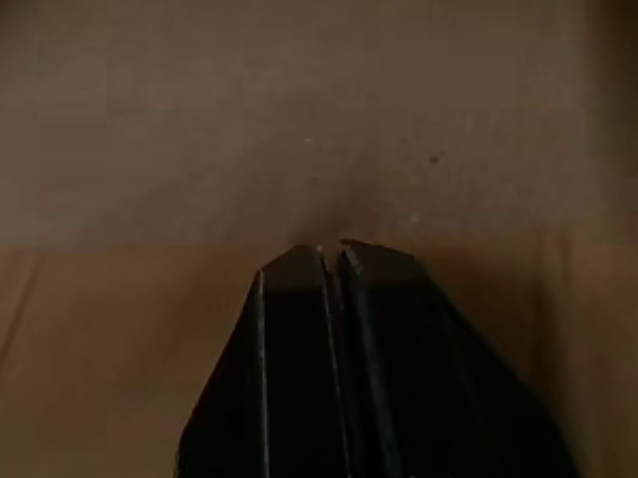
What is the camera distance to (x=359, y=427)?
0.070 metres

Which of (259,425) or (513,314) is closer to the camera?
(259,425)

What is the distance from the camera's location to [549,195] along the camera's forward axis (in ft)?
0.380

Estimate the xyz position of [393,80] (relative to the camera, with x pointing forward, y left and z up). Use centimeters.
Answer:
(14.0, -1.2, 2.6)

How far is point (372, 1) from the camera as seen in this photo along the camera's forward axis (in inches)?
6.29

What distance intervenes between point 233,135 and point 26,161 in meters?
0.036

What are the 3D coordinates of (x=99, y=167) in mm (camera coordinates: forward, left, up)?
(135, 36, 12)

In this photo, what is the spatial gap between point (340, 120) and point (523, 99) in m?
0.028

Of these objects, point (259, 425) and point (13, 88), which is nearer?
point (259, 425)

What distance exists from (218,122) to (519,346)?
64 millimetres

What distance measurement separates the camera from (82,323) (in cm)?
10.9

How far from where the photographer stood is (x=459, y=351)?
0.242 feet

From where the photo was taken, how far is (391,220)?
0.117 metres

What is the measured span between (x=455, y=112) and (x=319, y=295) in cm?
5.9

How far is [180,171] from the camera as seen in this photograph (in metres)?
0.131

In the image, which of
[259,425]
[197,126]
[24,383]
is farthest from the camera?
[197,126]

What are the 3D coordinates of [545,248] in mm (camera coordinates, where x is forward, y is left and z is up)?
(110, -28, -1)

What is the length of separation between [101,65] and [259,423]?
4.32 inches

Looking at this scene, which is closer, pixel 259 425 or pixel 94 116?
pixel 259 425

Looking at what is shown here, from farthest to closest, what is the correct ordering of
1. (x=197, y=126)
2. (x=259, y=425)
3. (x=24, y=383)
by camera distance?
1. (x=197, y=126)
2. (x=24, y=383)
3. (x=259, y=425)

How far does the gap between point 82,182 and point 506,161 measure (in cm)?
6.5

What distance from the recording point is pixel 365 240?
0.115 m

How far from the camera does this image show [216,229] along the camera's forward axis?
120mm
